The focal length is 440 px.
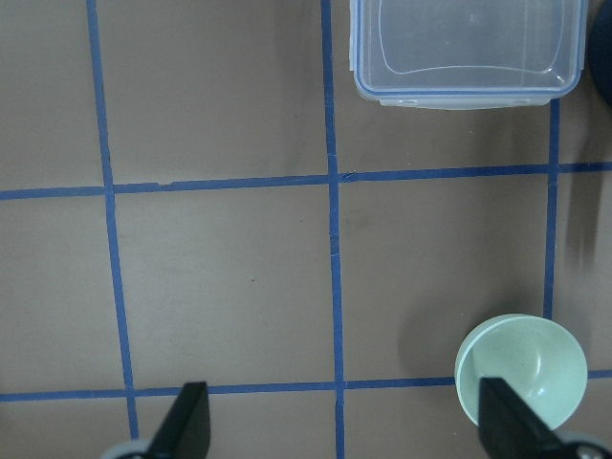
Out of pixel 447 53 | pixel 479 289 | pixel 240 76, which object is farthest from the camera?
pixel 479 289

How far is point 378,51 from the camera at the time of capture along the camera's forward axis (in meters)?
0.383

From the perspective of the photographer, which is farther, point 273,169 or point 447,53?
point 273,169

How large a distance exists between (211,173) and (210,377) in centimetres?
23.5

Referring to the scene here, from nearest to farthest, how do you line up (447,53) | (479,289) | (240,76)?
(447,53), (240,76), (479,289)

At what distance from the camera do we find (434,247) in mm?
490

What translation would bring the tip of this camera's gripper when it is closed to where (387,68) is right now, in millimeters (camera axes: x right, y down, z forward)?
(58, -199, 226)

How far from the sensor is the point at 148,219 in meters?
0.488

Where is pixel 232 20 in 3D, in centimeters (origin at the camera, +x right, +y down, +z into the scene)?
(-7.6, -21.6, 45.6)

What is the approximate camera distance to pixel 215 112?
0.470 metres

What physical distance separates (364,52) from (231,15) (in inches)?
6.32

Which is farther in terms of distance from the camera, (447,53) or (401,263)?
(401,263)

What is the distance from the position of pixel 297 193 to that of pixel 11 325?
0.363m

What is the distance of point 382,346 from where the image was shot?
0.508 metres

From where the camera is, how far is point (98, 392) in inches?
20.45

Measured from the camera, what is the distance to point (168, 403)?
0.520 metres

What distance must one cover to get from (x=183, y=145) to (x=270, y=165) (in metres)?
0.096

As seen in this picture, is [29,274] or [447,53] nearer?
[447,53]

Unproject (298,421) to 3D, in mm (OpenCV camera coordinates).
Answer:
(-10, 224, 522)

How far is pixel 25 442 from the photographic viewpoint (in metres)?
0.529

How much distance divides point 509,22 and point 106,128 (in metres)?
0.406

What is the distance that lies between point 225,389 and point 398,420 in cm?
20.6

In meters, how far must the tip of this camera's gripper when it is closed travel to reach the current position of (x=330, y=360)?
0.362

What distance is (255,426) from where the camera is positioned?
52.4 cm

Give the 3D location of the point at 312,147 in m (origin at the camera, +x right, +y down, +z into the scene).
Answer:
(0.005, -0.089, 0.475)

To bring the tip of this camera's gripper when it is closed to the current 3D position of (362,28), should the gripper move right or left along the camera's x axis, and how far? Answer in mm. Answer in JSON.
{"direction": "right", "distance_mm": 35}

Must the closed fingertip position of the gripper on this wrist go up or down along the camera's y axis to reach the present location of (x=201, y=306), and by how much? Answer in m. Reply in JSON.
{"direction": "down", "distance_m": 0.028}
